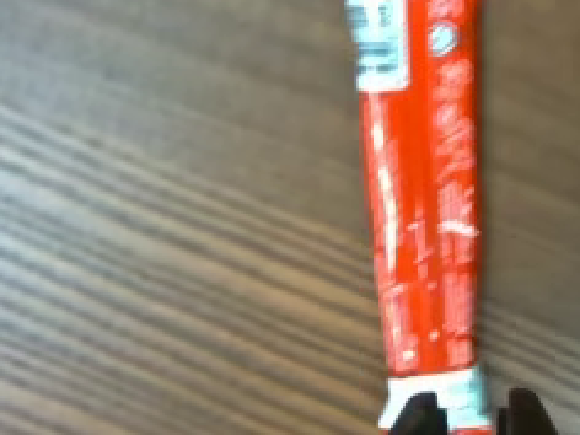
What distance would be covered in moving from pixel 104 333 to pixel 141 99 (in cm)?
7.3

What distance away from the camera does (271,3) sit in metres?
0.21

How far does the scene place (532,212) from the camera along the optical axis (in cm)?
22.0

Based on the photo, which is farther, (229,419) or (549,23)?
(229,419)

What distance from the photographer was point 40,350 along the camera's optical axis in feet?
0.85

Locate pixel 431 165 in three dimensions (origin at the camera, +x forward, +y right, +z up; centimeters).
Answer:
(21.3, 3.8, 1.4)

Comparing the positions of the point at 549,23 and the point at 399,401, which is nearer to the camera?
the point at 549,23

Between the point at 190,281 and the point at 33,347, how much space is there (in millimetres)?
52

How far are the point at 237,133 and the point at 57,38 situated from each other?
0.166 feet

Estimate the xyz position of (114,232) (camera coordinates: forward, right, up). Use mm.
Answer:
(240, -47, -3)

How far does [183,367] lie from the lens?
25.6 cm

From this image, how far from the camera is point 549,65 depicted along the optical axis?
0.20m

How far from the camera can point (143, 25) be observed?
21.5cm

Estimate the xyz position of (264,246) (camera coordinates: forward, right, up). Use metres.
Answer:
(0.236, -0.006, -0.008)

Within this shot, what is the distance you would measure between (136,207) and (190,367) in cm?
5.3

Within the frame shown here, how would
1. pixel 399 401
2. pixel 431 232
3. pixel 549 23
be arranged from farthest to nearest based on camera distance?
1. pixel 399 401
2. pixel 431 232
3. pixel 549 23

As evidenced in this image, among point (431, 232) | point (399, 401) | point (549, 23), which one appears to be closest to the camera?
point (549, 23)

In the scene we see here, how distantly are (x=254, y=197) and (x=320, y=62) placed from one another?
43mm

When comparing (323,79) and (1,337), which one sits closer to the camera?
(323,79)

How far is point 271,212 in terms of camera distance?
0.23 meters

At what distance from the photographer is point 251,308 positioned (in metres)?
0.24

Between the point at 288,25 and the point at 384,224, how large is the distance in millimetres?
59

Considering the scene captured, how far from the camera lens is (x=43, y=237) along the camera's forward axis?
9.61 inches
